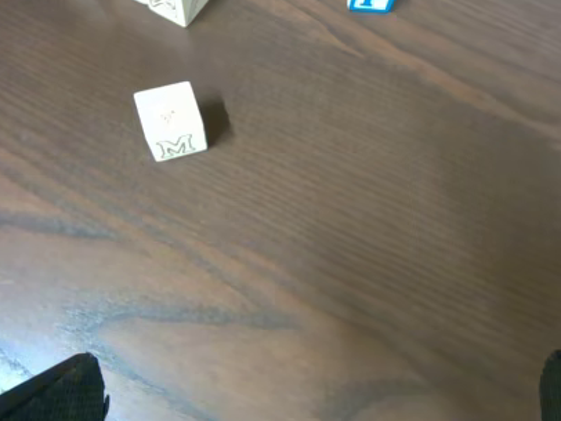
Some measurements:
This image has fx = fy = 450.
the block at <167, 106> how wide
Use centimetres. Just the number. 3.0
